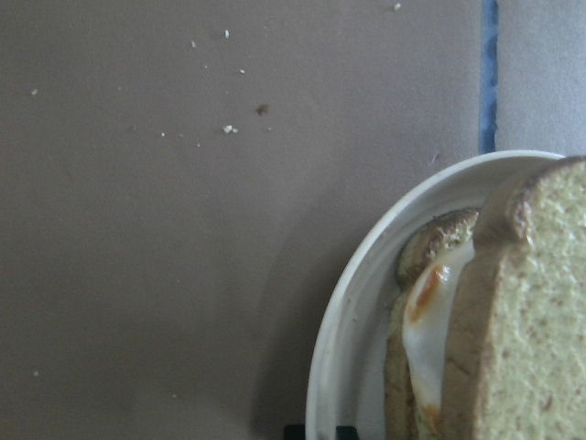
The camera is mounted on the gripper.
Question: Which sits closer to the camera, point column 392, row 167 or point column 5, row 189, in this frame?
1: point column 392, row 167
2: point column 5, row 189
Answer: 2

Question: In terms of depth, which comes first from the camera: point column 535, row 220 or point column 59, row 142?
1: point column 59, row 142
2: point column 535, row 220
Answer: 2

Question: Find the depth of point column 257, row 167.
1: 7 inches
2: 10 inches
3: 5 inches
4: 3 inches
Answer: 1

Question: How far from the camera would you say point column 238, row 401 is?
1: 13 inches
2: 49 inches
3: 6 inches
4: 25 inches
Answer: 3

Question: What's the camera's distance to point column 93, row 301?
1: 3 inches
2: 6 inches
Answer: 2

